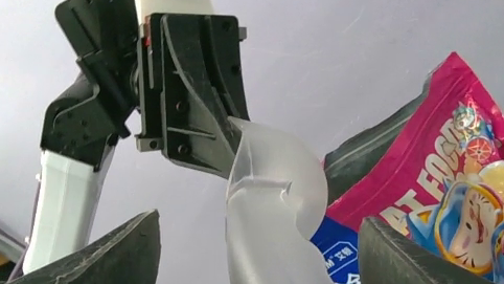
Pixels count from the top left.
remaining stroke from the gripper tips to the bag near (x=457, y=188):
15.0 centimeters
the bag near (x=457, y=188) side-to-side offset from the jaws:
17.0 centimeters to the right
